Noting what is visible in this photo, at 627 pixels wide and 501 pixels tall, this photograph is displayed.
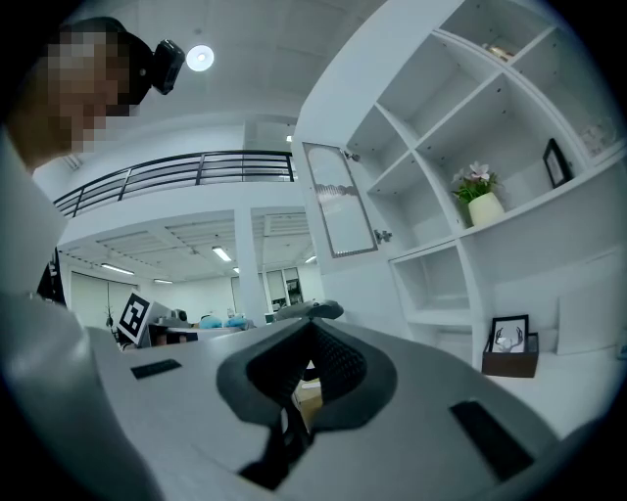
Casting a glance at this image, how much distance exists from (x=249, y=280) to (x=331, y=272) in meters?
1.430

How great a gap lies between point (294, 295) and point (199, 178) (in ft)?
13.357

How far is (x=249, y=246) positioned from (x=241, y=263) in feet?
0.766

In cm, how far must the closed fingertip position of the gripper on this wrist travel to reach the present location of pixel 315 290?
475.7

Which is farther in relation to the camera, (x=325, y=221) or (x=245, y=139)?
(x=245, y=139)

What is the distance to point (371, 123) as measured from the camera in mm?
576

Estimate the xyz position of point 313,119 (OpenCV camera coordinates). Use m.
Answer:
(-0.014, -1.557, 1.490)

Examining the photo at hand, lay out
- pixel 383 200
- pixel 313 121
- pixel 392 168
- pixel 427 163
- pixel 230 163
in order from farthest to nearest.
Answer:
1. pixel 230 163
2. pixel 313 121
3. pixel 383 200
4. pixel 392 168
5. pixel 427 163

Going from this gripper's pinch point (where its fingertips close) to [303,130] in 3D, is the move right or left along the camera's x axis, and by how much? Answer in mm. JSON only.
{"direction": "left", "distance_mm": 149}

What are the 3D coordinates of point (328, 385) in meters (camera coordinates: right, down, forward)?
(0.009, 0.088, 0.075)

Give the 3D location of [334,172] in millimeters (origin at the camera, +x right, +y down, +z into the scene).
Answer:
(90, -329, 614)

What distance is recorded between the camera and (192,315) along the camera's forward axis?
149.75 inches

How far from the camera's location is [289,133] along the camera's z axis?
3186 mm

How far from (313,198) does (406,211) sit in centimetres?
49.7

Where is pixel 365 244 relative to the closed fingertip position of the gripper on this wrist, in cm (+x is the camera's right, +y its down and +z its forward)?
(20.5, -6.4, 44.3)

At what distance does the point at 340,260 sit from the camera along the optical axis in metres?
0.493

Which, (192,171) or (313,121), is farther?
(192,171)

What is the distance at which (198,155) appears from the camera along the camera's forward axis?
1.958 m

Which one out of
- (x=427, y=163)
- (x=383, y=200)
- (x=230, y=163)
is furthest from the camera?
(x=230, y=163)

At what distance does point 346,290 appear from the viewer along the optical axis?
1.349 meters

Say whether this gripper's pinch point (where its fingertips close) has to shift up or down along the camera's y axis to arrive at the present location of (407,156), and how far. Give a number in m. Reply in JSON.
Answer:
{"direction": "up", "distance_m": 0.373}

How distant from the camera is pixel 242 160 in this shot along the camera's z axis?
2208mm

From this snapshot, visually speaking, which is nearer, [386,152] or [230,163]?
[386,152]

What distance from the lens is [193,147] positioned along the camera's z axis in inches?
84.56

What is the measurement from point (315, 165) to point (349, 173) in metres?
0.164

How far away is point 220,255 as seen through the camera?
10.255 feet

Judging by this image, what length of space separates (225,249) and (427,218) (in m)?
3.692
